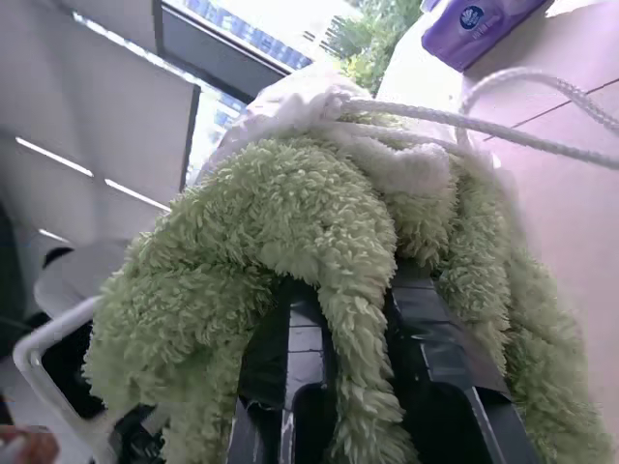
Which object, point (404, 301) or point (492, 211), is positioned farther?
point (492, 211)

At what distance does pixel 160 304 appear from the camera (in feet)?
0.259

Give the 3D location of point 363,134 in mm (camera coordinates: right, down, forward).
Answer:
(13, -22, 85)

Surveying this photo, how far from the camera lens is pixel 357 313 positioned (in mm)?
61

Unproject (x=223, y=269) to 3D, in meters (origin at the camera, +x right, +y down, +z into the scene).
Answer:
(-0.017, 0.008, 0.080)

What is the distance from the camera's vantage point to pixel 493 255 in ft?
0.279

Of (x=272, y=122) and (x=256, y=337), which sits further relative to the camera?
(x=272, y=122)

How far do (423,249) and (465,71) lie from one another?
1.872ft

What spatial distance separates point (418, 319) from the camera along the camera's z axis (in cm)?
6.2

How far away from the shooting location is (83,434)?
0.147m

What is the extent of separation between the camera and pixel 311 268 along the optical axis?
2.67 inches

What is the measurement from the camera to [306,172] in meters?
0.074

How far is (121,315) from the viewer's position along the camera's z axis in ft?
0.267

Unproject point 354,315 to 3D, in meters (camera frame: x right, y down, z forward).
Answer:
(0.008, 0.013, 0.061)

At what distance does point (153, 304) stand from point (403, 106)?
0.070 m

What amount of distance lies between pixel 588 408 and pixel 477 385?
48 millimetres

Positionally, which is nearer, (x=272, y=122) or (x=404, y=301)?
(x=404, y=301)

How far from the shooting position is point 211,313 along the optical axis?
78mm

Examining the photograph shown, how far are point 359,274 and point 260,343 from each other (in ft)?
0.065

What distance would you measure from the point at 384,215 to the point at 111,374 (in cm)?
6.7

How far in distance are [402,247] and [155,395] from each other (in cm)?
6.2
